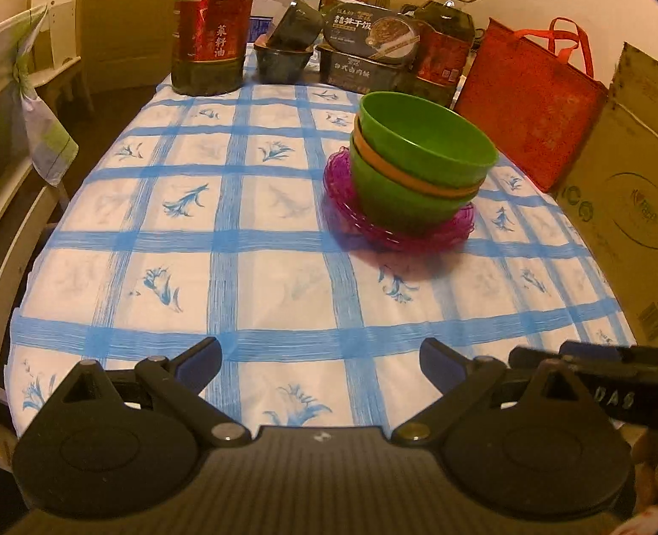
- In this picture, how far from the camera is the point at (225, 63)?
- 487 mm.
- What distance is the point at (220, 208) from the camera at?
- 331 mm.
- What's the camera depth reading for the point at (373, 189)?
- 290 mm.
